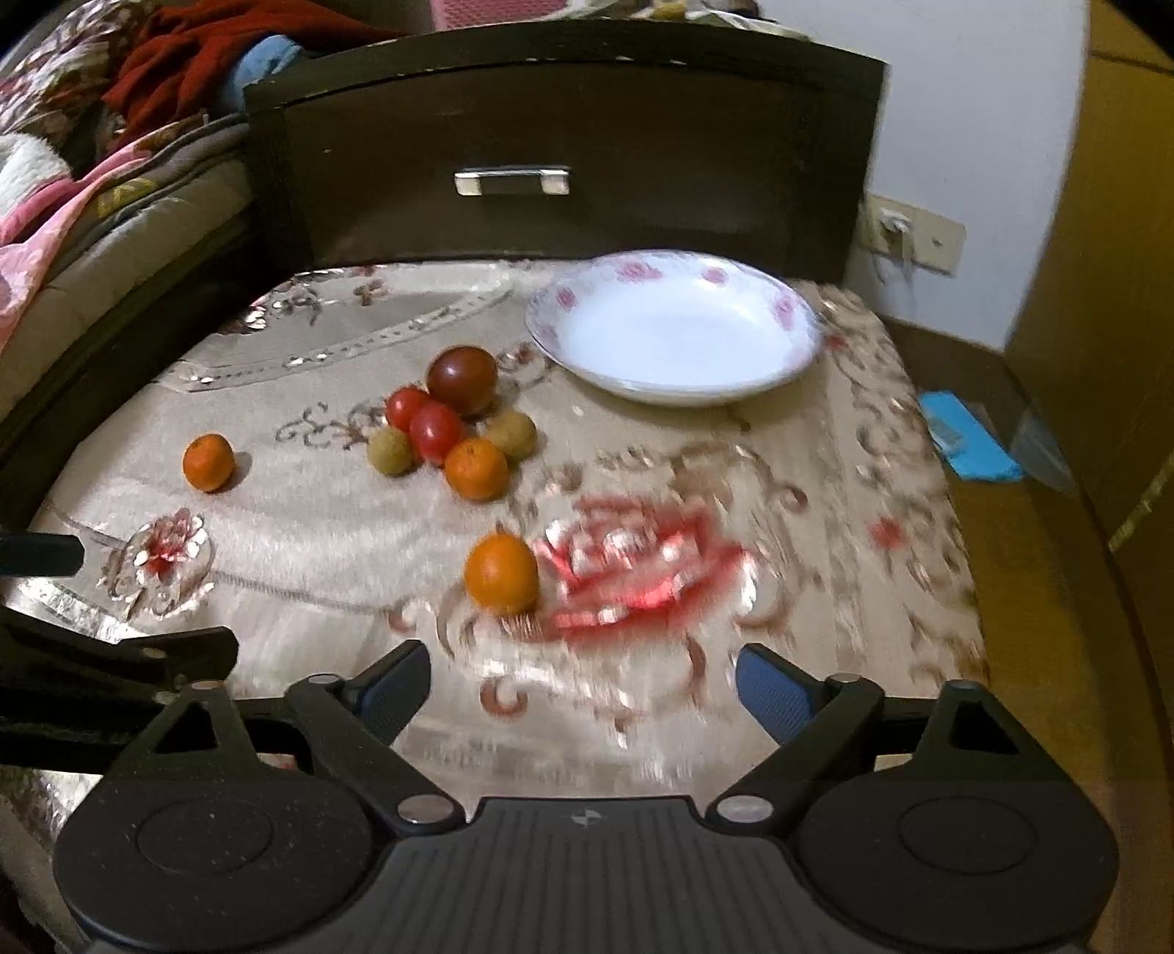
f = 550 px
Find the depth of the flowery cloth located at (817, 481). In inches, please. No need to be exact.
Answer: 10 inches
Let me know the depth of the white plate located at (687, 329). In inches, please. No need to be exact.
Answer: 14 inches
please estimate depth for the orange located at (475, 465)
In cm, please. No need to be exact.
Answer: 26 centimeters
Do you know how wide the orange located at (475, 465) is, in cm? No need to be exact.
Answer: 3 centimeters
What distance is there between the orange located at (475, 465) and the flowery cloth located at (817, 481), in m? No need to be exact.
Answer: 0.17 meters
